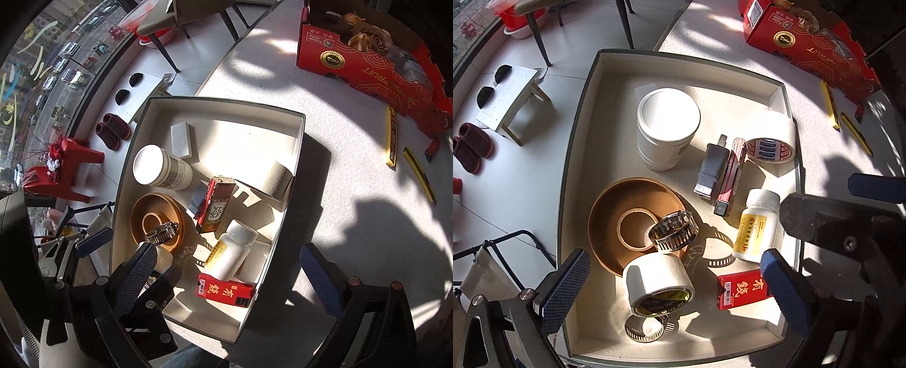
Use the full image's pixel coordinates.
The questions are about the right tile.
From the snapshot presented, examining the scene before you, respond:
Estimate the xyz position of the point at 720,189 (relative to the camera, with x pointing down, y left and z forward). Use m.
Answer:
(0.005, -0.034, 0.163)

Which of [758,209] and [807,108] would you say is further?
[807,108]

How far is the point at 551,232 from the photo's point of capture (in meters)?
0.623

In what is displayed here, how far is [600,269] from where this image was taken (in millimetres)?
155

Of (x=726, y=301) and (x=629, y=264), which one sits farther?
(x=726, y=301)

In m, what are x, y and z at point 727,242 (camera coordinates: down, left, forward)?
(0.054, -0.045, 0.180)

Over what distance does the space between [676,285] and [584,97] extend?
16.4 cm

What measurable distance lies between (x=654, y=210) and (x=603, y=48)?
3.319 feet

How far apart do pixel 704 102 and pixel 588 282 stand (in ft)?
0.685

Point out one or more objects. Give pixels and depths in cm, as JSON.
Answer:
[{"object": "slotted silver clamp", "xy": [673, 233], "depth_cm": 12.7}]

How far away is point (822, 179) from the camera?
22.6 cm

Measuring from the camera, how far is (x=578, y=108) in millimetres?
147

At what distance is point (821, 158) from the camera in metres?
0.232

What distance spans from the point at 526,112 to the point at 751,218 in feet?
3.193

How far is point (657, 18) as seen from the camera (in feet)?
3.017

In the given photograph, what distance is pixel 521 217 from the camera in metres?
0.606

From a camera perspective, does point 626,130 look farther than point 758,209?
Yes

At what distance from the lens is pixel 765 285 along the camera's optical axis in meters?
0.171
